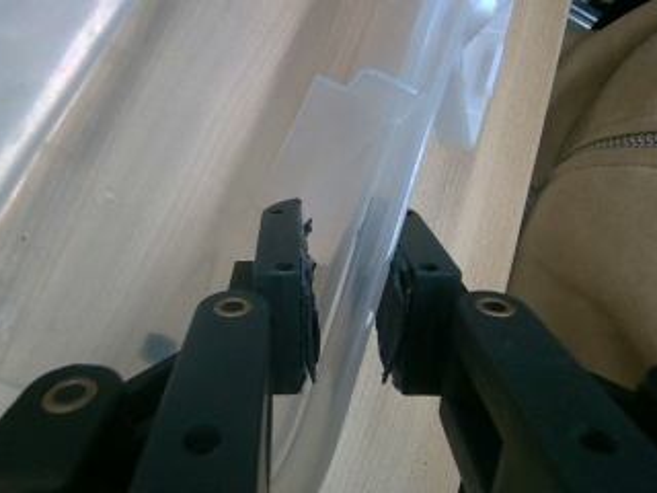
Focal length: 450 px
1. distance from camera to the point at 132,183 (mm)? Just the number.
166
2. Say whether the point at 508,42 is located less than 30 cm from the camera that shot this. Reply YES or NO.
YES
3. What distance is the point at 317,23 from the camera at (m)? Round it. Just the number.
0.20
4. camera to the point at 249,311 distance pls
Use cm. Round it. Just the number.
7
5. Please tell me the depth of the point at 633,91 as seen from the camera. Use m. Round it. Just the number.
0.21
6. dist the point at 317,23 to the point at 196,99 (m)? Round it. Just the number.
0.07
